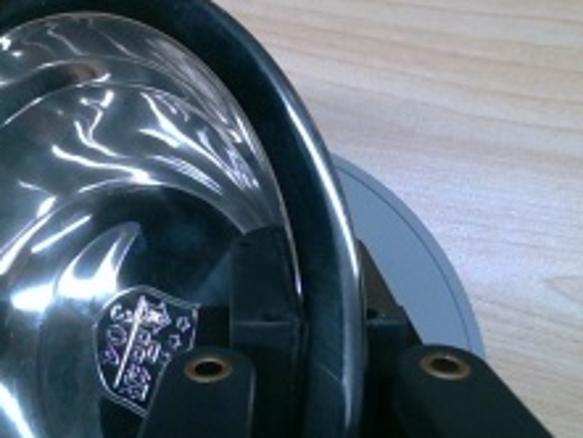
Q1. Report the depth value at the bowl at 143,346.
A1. About 0.112 m.

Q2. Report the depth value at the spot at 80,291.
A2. About 0.123 m.

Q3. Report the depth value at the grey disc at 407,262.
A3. About 0.171 m.

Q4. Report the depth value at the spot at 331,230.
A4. About 0.073 m.

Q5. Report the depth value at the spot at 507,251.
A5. About 0.177 m.

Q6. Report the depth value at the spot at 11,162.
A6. About 0.124 m.

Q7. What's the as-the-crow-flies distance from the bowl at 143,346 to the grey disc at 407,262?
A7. About 0.087 m.

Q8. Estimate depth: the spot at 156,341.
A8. About 0.112 m.

